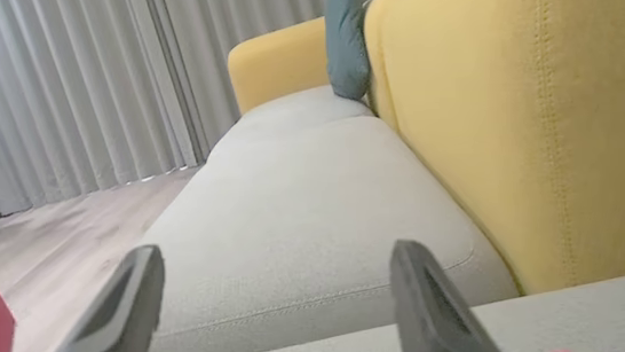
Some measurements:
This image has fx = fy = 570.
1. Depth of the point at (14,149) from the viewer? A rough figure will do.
~3.9 m
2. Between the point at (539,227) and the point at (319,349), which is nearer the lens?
the point at (319,349)
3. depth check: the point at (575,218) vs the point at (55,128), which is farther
the point at (55,128)
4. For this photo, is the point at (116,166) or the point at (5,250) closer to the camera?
the point at (5,250)
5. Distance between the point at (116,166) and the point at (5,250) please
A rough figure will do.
~1.2 m
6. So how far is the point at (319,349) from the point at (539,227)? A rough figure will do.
~0.3 m
